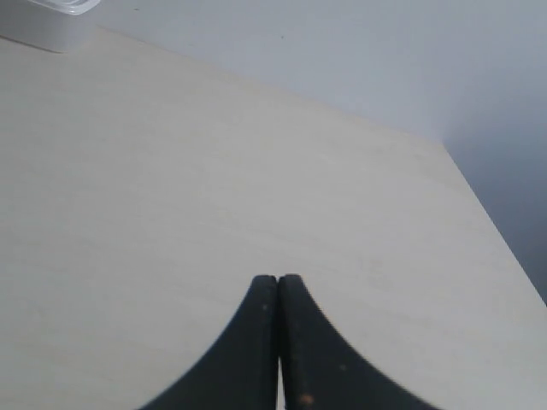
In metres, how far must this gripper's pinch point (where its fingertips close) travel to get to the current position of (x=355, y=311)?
0.267

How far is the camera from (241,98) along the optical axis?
24.13 inches

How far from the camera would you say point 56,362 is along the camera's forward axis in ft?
0.826

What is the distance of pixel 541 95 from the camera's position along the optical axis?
682mm

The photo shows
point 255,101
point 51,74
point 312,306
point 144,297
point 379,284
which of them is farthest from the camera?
point 255,101

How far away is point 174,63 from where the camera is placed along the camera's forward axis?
61.8 cm

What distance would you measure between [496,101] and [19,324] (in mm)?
709

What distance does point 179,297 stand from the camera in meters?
0.317

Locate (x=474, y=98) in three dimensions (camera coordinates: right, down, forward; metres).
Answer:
(0.327, -0.145, 0.687)

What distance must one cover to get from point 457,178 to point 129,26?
1.799 ft

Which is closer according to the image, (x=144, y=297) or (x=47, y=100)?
(x=144, y=297)

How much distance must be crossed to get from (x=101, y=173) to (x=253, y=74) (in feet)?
1.153

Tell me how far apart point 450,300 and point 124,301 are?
31.0cm

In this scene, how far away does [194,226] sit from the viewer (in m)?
0.378

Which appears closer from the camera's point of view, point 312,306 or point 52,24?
point 312,306

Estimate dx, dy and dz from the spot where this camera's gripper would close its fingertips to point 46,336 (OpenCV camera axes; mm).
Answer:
(-140, 57, 141)

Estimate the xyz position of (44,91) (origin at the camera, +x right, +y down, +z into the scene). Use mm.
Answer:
(-243, -103, 455)

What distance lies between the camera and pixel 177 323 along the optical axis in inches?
11.78

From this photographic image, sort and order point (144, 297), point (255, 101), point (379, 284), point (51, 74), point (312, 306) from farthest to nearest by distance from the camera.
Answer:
point (255, 101)
point (51, 74)
point (379, 284)
point (144, 297)
point (312, 306)

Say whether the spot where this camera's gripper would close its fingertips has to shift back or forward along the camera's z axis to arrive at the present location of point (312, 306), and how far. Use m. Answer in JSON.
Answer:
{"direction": "back", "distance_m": 0.023}

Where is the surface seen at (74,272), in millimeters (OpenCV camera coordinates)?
(-140, 60, 301)

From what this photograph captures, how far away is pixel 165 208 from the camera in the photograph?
383mm

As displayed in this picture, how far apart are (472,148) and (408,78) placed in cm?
18.9

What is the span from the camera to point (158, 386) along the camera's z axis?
26.2 centimetres

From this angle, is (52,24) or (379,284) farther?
(52,24)

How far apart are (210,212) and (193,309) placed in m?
0.111

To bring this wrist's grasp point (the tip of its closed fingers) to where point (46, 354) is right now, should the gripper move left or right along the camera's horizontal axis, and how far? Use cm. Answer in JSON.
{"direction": "left", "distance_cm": 13.6}
